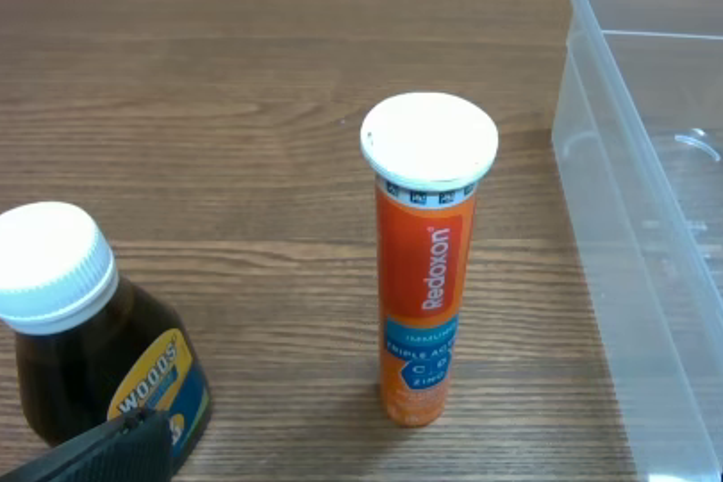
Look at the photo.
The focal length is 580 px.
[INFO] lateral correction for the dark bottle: left
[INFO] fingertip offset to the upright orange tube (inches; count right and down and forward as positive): (-0.1, -0.1, 2.5)
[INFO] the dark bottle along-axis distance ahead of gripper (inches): 2.0
